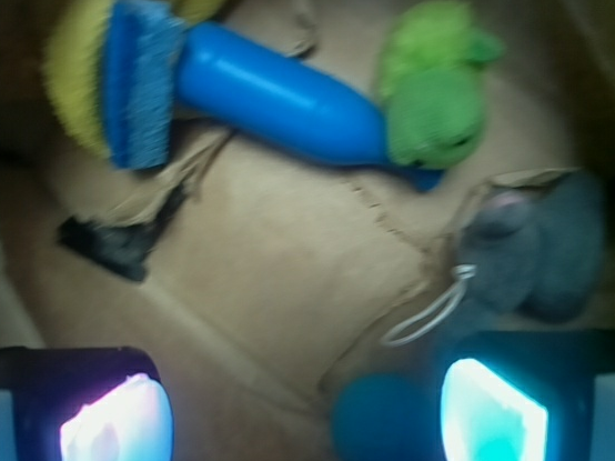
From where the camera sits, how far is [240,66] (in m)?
0.13

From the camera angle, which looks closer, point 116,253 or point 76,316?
point 76,316

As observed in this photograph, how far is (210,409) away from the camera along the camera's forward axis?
0.15 m

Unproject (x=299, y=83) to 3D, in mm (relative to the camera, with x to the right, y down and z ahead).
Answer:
(-3, -53, 134)

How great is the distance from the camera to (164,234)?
0.562ft

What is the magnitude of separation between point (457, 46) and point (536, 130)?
6.3 centimetres

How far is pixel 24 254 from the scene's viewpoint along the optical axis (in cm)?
14.0

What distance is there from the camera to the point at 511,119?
0.519 ft

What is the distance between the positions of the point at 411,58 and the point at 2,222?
0.559 feet

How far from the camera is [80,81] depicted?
13.1 centimetres

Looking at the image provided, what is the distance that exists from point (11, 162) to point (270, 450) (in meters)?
0.18

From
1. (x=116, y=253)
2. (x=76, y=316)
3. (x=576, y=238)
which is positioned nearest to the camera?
(x=576, y=238)

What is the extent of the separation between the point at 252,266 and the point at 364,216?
0.06 m

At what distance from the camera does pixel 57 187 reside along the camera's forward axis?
0.17 meters

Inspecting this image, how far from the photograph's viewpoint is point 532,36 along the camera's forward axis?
0.15 m

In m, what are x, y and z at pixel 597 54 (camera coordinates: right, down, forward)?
(0.096, -0.058, 0.115)

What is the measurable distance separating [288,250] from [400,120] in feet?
0.24

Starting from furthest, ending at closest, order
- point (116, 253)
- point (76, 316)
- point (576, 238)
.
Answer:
point (116, 253) > point (76, 316) > point (576, 238)

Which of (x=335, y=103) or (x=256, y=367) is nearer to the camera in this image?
(x=335, y=103)

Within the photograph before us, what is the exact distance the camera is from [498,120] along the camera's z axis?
15.8 centimetres

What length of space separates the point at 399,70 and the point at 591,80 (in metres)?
0.09

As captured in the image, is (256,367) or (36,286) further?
(256,367)

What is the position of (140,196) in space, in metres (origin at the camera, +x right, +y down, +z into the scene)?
(-0.075, -0.016, 0.161)
